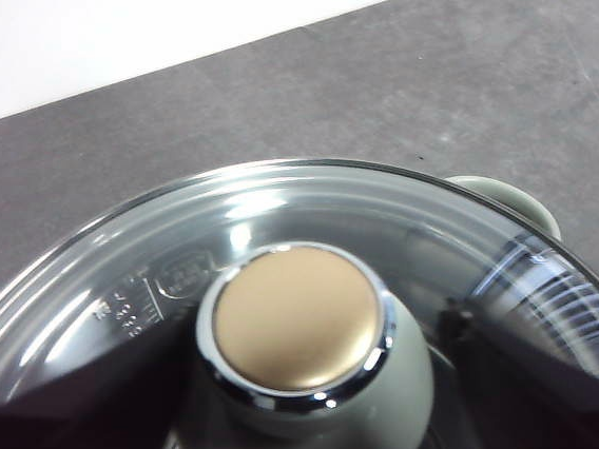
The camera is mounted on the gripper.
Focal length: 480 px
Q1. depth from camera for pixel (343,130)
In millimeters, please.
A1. Approximately 476 mm.

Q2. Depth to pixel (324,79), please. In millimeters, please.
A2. It's about 539 mm away.

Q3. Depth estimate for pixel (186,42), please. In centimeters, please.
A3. Approximately 57.0 cm.

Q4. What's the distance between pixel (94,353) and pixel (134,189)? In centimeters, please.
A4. About 25.6 cm.

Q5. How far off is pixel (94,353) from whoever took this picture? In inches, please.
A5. Approximately 7.9 in.

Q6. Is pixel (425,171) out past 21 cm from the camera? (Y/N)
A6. Y

